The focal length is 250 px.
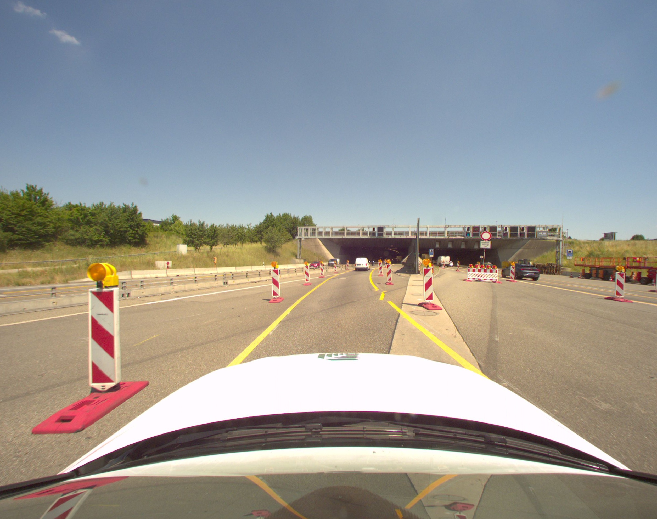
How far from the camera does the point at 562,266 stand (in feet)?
140

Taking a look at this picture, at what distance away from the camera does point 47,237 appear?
35528 mm

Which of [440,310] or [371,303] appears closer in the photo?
[440,310]

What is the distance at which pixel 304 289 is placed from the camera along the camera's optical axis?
13787 millimetres

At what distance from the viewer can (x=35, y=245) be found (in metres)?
33.9

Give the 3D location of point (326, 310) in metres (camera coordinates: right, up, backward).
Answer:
(-0.05, -1.52, -7.76)

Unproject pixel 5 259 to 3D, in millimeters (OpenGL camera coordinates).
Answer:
(-35865, 0, -29159)

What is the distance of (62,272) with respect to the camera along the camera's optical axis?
78.5 feet

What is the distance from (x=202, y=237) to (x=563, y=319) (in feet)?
146

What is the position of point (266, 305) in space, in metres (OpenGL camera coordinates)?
(-2.10, -1.56, -8.67)

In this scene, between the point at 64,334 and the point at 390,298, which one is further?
the point at 390,298

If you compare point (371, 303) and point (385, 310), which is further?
point (371, 303)

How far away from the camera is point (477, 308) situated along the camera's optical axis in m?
7.90

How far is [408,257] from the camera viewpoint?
69342 mm

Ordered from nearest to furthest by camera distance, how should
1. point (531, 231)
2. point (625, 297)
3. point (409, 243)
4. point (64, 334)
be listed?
point (64, 334) → point (625, 297) → point (531, 231) → point (409, 243)

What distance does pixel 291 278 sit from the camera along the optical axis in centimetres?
2306

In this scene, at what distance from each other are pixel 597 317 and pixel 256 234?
64.4 metres

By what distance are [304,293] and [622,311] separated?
1161 centimetres

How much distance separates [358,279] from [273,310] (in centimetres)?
1310

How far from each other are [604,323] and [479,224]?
5016 centimetres

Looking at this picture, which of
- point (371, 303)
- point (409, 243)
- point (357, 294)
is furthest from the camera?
point (409, 243)

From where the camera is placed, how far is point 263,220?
69567 mm

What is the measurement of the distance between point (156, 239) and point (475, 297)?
6210 cm
